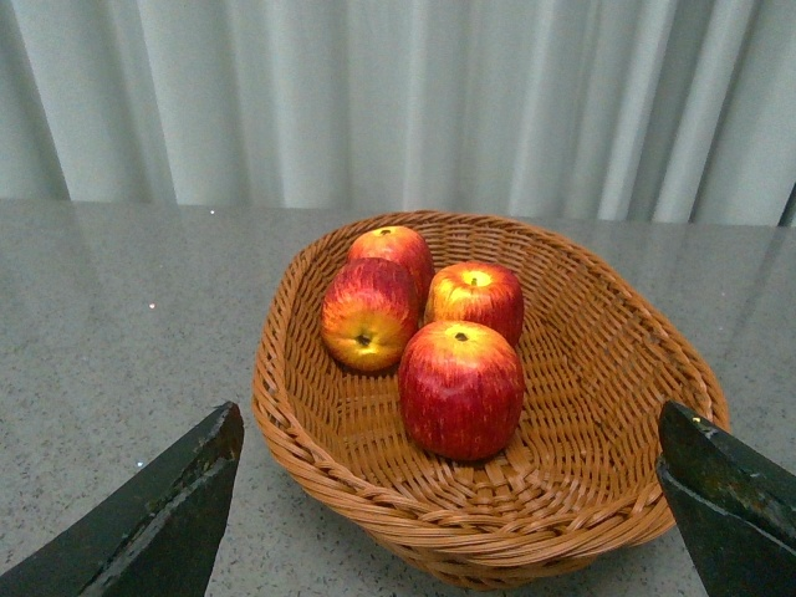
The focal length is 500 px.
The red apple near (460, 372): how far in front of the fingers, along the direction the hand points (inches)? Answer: That'd be 4.7 in.
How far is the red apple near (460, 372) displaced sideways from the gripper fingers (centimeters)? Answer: 2.3 cm to the right, more or less.
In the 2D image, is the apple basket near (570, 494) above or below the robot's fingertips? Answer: In the 2D image, the apple basket near (570, 494) is below the robot's fingertips.
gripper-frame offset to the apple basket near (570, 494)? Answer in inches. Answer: Go 3.1 in to the right, 5.4 in down and 3.5 in forward.
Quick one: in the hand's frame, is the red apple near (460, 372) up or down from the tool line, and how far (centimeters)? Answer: The TCP, moving up or down in the gripper frame to center on the red apple near (460, 372), needs to go 8.3 cm down.
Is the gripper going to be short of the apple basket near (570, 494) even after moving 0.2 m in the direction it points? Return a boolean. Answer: False
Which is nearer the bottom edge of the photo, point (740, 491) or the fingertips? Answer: Point (740, 491) is closer to the bottom edge than the fingertips.
